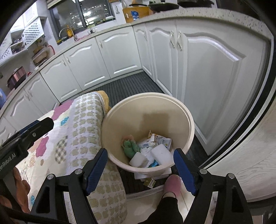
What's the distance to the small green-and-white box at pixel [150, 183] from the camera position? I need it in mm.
498 mm
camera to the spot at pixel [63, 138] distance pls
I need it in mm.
223 mm
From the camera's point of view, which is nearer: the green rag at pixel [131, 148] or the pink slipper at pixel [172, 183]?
the green rag
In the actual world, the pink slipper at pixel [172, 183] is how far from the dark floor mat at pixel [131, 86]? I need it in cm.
109.9 cm
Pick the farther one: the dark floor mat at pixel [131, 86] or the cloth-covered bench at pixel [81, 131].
the dark floor mat
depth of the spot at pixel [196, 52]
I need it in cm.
33.7 cm
